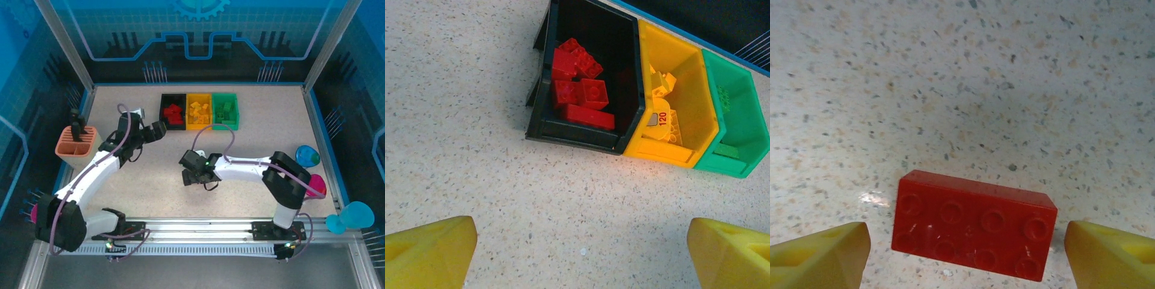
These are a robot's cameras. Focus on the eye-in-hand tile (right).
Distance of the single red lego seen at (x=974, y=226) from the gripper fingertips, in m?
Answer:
0.005 m
